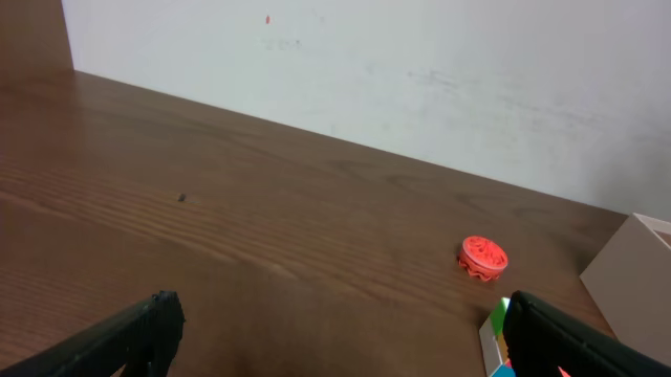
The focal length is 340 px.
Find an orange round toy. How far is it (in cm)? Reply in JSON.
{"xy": [483, 258], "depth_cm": 37.5}
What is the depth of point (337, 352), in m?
0.269
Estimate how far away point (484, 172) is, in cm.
60.9
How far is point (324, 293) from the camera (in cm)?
31.6
